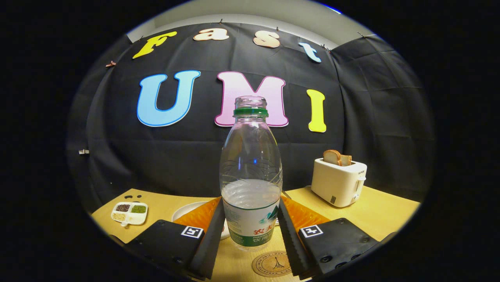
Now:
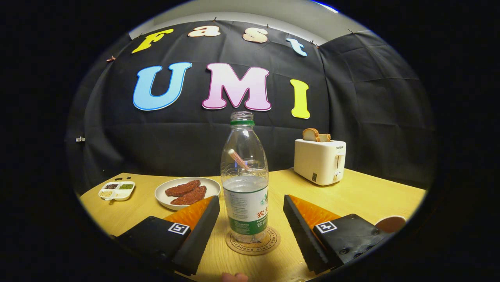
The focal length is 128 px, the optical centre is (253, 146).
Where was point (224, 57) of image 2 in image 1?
[235, 64]
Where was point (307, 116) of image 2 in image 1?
[323, 129]
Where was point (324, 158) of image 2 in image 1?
[345, 182]
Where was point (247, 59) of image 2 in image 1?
[260, 67]
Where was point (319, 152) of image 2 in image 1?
[341, 176]
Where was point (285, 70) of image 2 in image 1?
[301, 79]
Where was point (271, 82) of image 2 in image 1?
[288, 93]
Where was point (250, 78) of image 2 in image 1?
[266, 89]
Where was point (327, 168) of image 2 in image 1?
[347, 191]
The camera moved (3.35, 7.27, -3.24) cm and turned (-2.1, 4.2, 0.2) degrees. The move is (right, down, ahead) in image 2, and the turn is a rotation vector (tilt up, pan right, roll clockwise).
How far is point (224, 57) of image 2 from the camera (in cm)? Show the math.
In image 1: (235, 64)
Lens distortion: too large to triangulate
Estimated depth ≈ 51.2 cm
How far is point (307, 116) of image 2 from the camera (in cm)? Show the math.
In image 1: (323, 129)
Lens distortion: too large to triangulate
Estimated depth ≈ 74.1 cm
